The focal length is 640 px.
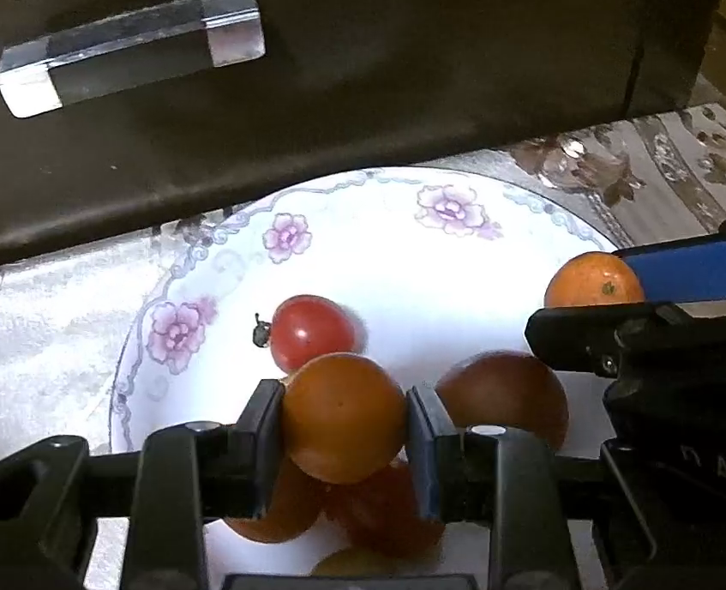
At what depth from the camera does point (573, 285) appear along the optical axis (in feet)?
0.578

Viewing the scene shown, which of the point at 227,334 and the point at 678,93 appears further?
the point at 678,93

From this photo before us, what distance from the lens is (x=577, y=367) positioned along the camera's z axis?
0.535ft

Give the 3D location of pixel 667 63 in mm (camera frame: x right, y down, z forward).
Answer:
(152, -111, 275)

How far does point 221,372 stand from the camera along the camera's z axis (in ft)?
0.697

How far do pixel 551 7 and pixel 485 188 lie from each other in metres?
0.084

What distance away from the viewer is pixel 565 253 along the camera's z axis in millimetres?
221

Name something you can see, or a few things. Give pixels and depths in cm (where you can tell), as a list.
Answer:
- orange cherry tomato [344,418]: 13.4 cm
- clear handle [129,53]
- darker reddish fruit [507,396]: 17.1 cm
- white flowered plate [429,220]: 23.8 cm
- red cherry tomato [314,332]: 20.2 cm

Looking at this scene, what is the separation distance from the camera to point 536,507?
0.259 ft

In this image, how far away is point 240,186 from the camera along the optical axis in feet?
0.853

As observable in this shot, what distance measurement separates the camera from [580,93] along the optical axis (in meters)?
0.276

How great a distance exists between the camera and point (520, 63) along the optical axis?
9.94 inches

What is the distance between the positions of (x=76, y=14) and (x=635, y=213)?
9.43 inches

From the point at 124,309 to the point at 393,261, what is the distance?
10.6cm

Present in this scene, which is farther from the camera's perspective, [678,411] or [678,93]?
[678,93]

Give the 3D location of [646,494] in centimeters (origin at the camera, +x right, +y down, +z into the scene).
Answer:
(3.9, 2.8, 7.9)

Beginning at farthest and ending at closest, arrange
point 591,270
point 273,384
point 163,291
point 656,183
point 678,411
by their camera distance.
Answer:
point 656,183 > point 163,291 > point 591,270 > point 273,384 > point 678,411

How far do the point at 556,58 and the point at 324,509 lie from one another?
206mm
